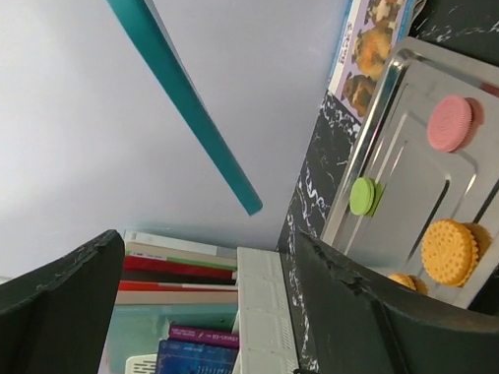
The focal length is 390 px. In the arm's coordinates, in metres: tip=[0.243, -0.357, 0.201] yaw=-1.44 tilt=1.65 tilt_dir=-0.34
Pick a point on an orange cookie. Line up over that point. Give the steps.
Orange cookie: at (450, 247)
Where the gripper would land: right of the image
Offset right in the image: about -0.036 m
Offset up in the image: about 0.107 m
Image right, in the arm's axes = (cos(yaw), sin(yaw)) = (cos(-1.44), sin(-1.44)) = (0.130, -0.991)
Image up, in the arm's axes = (-sin(yaw), cos(yaw)) = (0.991, 0.130)
Move = offset right * image right + offset up * image up = -0.036 * (0.130, -0.991) + 0.107 * (0.991, 0.130) = (0.101, 0.050) m
Goal = tip + move = (0.243, -0.357) + (0.101, 0.050) = (0.344, -0.307) m
Distance to move = sqrt(0.101^2 + 0.050^2) = 0.113 m
Lined up before moving (within 0.02 m)? 0.113 >= 0.02, so no
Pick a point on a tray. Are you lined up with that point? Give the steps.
Tray: at (475, 184)
Where the gripper would land: right of the image
Offset right in the image: about 0.009 m, after correcting for the viewing angle (in raw pixels, the point is left of the landing spot)
Offset up in the image: about 0.126 m
Image right, in the arm's axes = (cos(yaw), sin(yaw)) = (cos(-1.44), sin(-1.44)) = (0.130, -0.991)
Image up, in the arm's axes = (-sin(yaw), cos(yaw)) = (0.991, 0.130)
Move = offset right * image right + offset up * image up = 0.009 * (0.130, -0.991) + 0.126 * (0.991, 0.130) = (0.126, 0.007) m
Goal = tip + move = (0.243, -0.357) + (0.126, 0.007) = (0.369, -0.350) m
Distance to move = sqrt(0.126^2 + 0.007^2) = 0.126 m
Lined up (within 0.02 m)? 0.126 >= 0.02, so no
